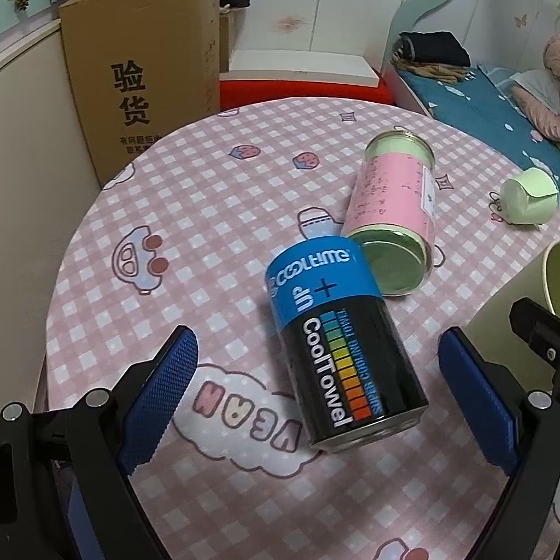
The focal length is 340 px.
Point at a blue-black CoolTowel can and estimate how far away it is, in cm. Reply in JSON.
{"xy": [359, 391], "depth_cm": 14.1}
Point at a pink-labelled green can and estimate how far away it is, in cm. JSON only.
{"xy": [390, 216], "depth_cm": 21.6}
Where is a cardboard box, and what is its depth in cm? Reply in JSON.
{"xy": [140, 45], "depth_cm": 74.4}
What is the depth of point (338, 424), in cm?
13.6
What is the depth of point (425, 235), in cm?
21.7
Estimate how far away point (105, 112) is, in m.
0.89
